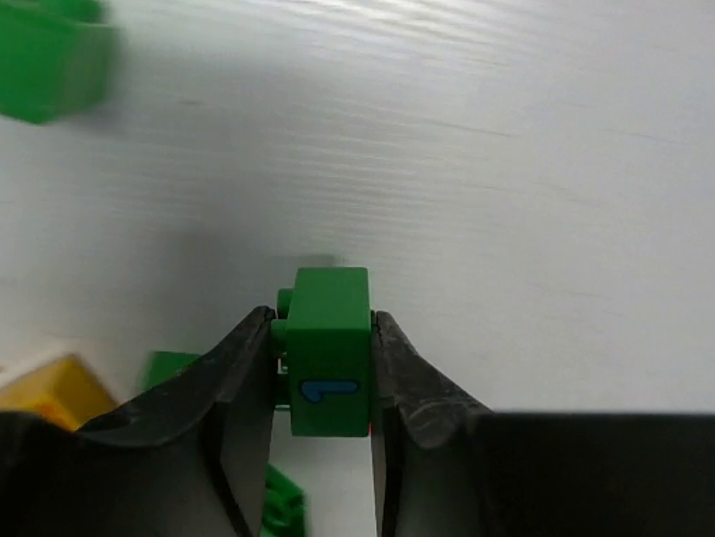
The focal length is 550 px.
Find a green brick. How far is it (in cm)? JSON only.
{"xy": [323, 333], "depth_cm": 12.6}
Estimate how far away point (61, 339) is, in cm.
16.5
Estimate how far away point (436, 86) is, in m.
0.15
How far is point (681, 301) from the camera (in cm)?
19.3
